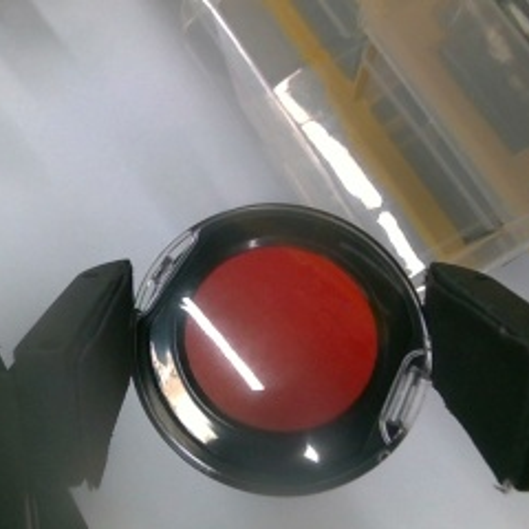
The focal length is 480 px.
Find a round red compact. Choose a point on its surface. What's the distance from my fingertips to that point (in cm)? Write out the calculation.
Where the fingertips would meet: pixel (272, 300), depth ≈ 11.2 cm
Round red compact: pixel (283, 351), depth ≈ 8.7 cm
Forward = object depth - fingertip depth = 8.7 - 11.2 = -2.5 cm
Right of the fingertips ≈ 0.0 cm
Down from the fingertips ≈ 0.7 cm
Straight-line distance = √(forward² + right² + down²) = √((-2.5)² + 0.0² + 0.7²) = 2.6 cm
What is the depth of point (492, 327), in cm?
7.6
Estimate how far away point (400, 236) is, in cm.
32.4
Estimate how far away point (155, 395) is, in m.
0.090
